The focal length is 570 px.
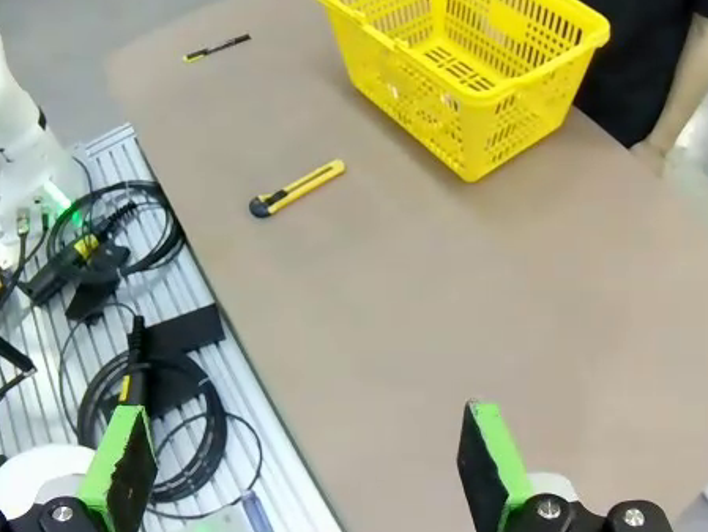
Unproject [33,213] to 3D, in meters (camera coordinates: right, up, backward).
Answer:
(-0.580, 0.091, -0.927)

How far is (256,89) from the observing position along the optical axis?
91.1cm

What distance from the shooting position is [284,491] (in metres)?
0.70

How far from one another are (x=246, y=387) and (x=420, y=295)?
0.29 meters

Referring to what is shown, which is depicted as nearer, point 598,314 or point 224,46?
point 598,314

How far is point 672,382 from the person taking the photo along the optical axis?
0.58m

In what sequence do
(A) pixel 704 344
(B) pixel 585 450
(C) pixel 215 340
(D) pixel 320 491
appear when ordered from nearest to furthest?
(B) pixel 585 450
(A) pixel 704 344
(D) pixel 320 491
(C) pixel 215 340

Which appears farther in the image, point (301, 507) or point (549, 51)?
point (549, 51)

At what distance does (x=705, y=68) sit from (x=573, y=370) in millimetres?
557

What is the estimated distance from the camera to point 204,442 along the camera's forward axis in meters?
0.74

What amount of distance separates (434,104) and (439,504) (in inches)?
17.82

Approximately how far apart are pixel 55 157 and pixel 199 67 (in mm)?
312

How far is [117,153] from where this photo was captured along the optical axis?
1.07 metres

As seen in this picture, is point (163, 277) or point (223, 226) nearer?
point (223, 226)

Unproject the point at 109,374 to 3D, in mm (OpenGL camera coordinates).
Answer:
(-360, -165, -789)

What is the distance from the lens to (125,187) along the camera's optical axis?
39.35 inches

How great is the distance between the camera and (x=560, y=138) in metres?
0.79

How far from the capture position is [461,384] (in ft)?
2.00

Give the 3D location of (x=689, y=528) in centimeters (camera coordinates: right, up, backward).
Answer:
(90.7, -69.7, -123.4)

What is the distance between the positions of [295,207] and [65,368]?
451 mm

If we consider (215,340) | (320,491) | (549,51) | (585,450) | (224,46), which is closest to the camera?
(585,450)

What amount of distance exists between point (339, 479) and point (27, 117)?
0.75 m

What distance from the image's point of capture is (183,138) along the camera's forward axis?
0.87 meters
